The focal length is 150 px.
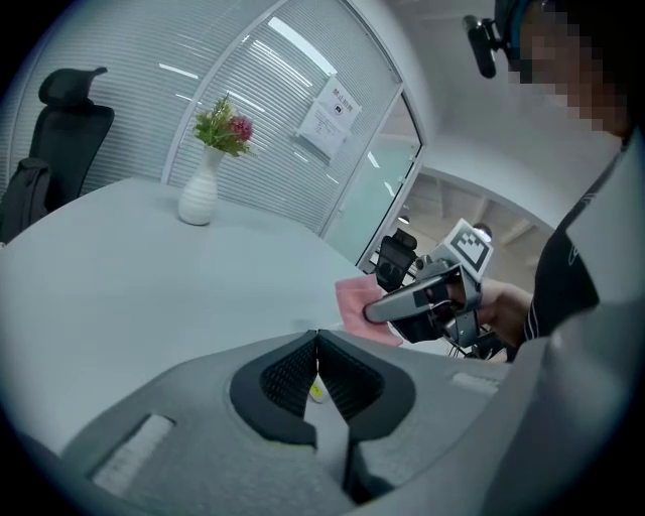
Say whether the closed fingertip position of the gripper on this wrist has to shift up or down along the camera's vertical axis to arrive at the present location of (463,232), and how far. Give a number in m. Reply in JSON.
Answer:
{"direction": "up", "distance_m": 0.087}

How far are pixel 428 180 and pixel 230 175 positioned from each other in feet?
13.910

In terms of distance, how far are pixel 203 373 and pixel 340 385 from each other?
2.97 inches

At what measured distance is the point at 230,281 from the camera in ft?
0.827

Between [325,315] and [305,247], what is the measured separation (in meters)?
0.395

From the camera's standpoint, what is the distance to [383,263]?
1.888 meters

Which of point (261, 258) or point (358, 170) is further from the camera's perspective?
point (358, 170)

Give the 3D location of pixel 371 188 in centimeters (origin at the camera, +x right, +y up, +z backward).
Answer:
(68.2, 94.0, -193.2)

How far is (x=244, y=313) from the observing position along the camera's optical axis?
21.0 centimetres

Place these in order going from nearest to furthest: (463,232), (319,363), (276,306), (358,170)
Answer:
(319,363) → (463,232) → (276,306) → (358,170)

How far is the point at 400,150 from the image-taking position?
1809 mm

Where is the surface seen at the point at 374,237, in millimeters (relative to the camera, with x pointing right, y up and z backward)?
(731, 278, -2034)

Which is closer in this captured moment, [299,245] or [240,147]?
[240,147]

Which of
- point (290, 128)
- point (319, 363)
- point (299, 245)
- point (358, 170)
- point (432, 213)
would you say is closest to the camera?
point (319, 363)

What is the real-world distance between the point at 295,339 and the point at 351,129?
1.417m

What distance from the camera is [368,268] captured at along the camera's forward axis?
7.295 ft

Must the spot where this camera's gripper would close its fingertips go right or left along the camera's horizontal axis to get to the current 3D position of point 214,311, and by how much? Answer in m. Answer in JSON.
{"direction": "left", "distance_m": 0.159}

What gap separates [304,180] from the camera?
101.4cm

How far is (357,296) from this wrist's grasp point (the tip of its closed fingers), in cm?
9.1

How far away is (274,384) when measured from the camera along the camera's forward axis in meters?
0.061

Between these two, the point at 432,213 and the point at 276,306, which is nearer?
the point at 276,306

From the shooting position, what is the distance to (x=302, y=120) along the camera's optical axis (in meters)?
0.762

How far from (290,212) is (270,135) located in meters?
0.519

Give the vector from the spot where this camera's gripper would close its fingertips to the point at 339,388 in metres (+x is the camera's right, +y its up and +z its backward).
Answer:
(0.003, -0.028, 0.033)

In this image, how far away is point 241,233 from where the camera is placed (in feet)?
1.519

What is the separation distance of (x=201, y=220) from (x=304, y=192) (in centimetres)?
83.0

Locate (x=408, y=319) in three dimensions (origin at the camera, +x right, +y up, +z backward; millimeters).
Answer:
(120, -87, -185)
